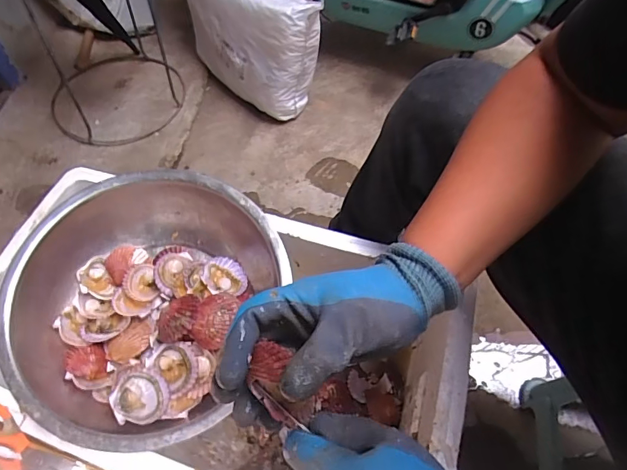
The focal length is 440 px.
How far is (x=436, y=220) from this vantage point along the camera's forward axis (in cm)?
35.5

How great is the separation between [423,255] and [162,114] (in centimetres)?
107.6

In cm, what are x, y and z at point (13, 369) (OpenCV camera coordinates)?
(-36.6, 16.4, 50.6)

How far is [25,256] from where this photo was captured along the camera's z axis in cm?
57.7

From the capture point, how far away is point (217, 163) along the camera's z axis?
1128 millimetres

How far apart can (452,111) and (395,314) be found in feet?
0.784

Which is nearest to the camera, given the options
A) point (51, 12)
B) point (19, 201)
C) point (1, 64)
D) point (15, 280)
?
point (15, 280)

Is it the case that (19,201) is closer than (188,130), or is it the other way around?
(19,201)

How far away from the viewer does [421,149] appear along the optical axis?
0.482m

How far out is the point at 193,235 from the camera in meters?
0.716

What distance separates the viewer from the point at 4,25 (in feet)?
3.713

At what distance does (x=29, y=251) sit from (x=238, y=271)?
297mm

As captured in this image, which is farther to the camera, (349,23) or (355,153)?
(349,23)

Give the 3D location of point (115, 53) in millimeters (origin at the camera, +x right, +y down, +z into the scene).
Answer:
(-617, -563, 1330)

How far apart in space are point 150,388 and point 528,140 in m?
0.505

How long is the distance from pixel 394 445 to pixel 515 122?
0.836 feet

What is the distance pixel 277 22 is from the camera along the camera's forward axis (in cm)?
101.0

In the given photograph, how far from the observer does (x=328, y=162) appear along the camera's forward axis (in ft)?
3.696

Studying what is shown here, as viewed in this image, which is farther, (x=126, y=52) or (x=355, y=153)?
(x=126, y=52)

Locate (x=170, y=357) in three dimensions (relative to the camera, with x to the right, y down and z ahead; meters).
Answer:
(-0.196, 0.166, 0.580)

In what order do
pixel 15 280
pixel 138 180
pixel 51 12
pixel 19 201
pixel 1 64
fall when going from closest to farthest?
pixel 15 280 < pixel 138 180 < pixel 19 201 < pixel 1 64 < pixel 51 12

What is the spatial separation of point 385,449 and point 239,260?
1.530 feet

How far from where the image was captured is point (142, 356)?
1.954 feet
